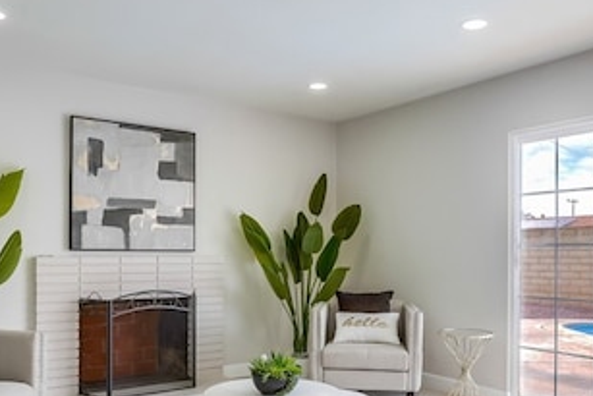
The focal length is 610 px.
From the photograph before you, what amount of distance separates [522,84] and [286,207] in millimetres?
2278

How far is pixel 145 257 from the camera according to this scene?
472 cm

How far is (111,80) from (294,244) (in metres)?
1.96

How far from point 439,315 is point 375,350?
0.78m

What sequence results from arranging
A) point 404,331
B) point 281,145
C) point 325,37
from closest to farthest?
1. point 325,37
2. point 404,331
3. point 281,145

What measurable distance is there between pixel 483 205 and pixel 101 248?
288 centimetres

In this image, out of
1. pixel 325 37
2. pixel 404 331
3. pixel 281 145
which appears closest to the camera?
pixel 325 37

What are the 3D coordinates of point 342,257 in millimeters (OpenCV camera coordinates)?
(447, 588, 5792)

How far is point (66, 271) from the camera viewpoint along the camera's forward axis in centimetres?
437

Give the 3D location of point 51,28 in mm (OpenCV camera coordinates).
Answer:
(-1409, -962, 3634)

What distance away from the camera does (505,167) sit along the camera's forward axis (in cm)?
439

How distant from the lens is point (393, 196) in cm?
530

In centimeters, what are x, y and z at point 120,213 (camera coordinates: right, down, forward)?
(-134, 13, 466)

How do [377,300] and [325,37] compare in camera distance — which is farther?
[377,300]

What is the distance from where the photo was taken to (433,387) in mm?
4767

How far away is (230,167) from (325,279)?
1.27 meters

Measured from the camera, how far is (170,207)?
16.1 ft

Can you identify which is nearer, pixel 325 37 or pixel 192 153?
pixel 325 37

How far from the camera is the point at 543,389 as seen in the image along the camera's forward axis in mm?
4064

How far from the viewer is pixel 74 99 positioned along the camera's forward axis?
180 inches

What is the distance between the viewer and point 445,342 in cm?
443

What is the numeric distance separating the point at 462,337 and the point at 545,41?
1.99 meters
